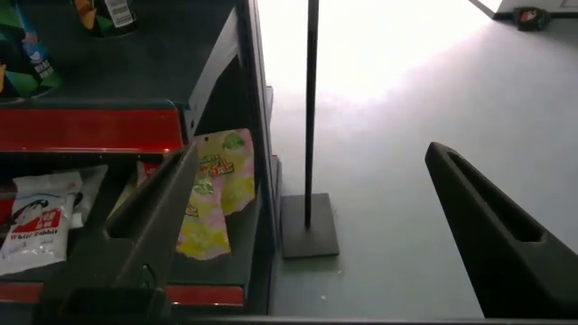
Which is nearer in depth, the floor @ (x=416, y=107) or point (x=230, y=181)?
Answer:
point (x=230, y=181)
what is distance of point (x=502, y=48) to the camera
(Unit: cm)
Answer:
219.1 cm
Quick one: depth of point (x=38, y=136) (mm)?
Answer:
276 mm
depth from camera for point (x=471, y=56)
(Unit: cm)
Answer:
212.3 cm
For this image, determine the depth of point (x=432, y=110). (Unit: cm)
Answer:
175.3 cm
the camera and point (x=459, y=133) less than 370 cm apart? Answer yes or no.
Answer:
yes
